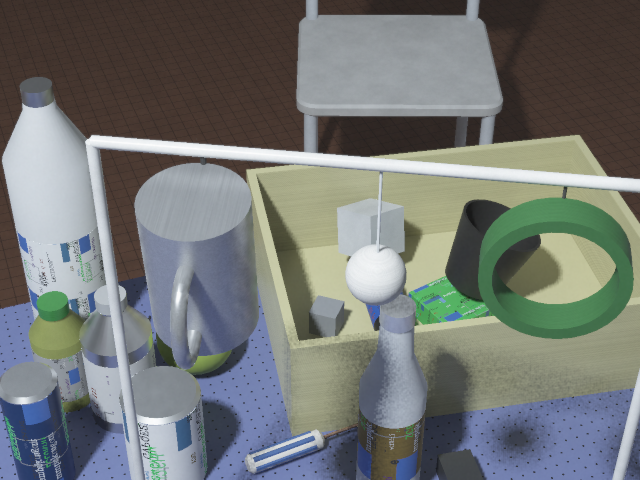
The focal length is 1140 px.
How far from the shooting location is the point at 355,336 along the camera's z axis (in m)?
1.08

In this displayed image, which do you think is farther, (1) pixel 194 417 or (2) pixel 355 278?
(1) pixel 194 417

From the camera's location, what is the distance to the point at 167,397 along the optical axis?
1.03 meters

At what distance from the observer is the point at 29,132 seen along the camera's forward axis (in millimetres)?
1078

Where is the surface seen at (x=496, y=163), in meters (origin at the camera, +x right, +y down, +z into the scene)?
(0.209, -0.090, 1.348)

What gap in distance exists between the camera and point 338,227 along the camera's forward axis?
51.62 inches

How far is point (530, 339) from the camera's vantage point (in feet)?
3.67

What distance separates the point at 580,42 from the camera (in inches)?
140.58

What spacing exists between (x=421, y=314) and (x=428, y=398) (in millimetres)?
140

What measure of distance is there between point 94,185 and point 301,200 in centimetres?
61.8

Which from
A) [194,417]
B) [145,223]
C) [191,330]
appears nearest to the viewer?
[145,223]

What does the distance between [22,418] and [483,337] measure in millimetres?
437

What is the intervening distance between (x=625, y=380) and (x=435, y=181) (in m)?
0.33

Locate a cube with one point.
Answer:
[326,316]

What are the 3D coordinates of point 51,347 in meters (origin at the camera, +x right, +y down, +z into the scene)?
(-0.262, 0.105, 1.110)

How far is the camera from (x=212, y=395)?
3.884ft

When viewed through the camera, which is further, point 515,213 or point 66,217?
point 66,217

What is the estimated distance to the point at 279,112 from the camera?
3239 millimetres
